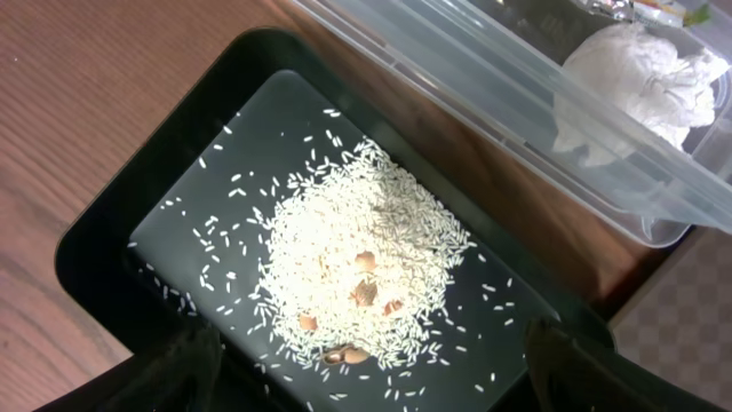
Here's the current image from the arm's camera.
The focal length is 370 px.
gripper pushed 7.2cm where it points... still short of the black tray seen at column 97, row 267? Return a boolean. True
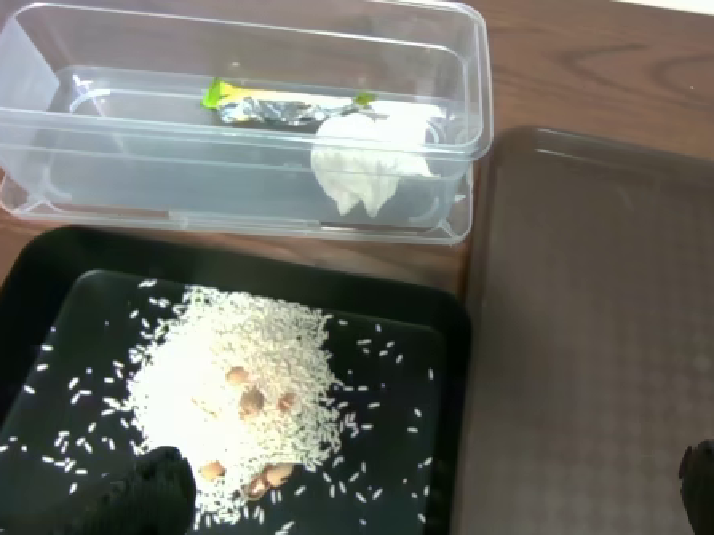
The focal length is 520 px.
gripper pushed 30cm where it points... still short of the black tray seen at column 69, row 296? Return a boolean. False
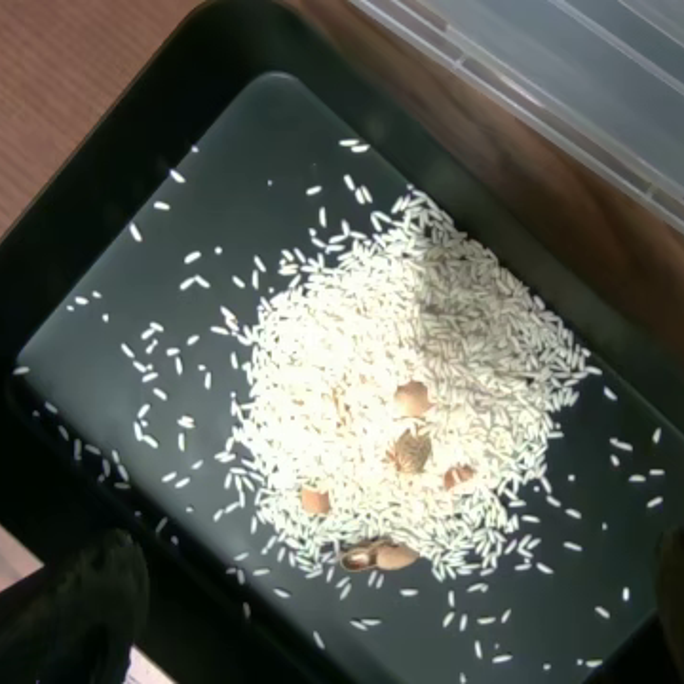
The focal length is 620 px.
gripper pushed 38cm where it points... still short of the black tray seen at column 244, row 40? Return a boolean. False
